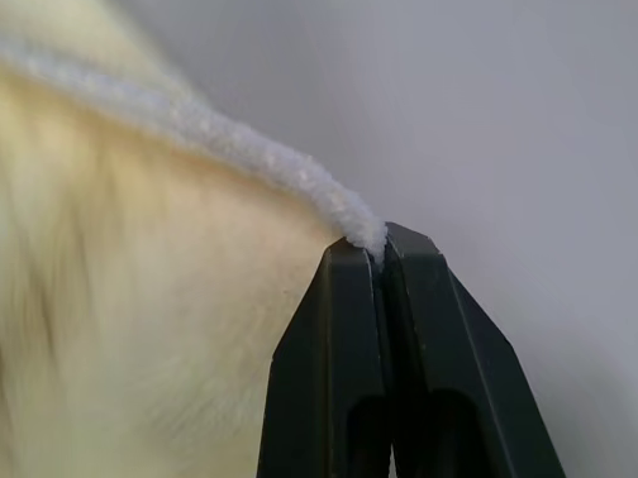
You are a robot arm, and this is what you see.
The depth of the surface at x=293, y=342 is 0.069 metres.
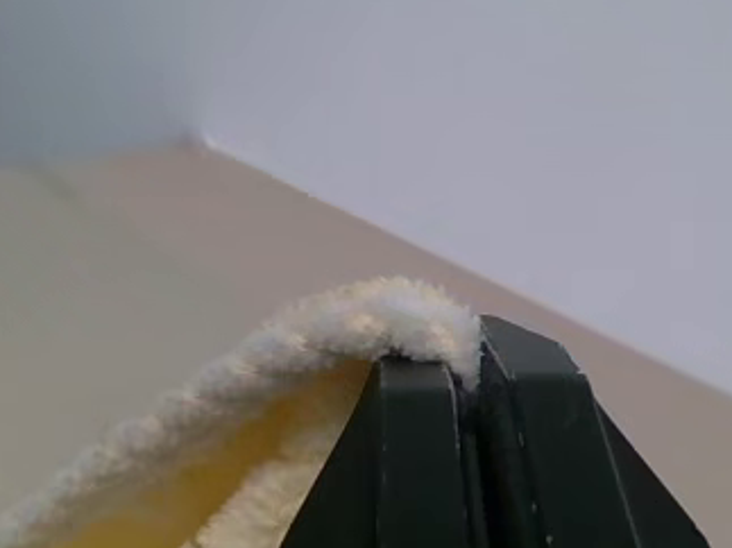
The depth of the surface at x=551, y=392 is 0.077 metres.
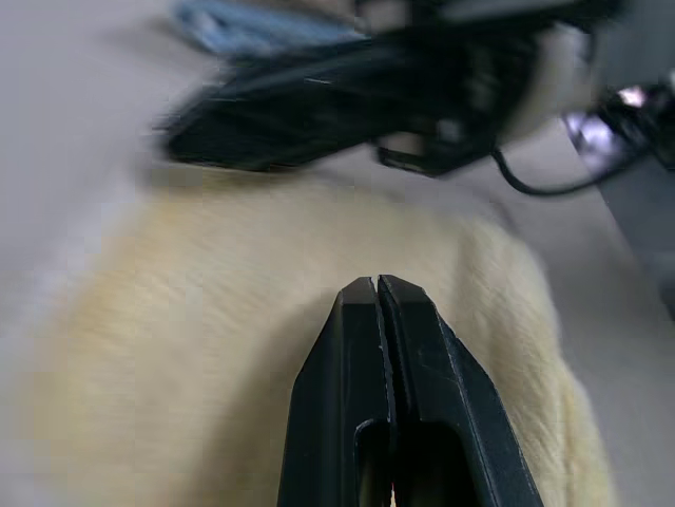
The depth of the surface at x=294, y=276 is 0.112 metres.
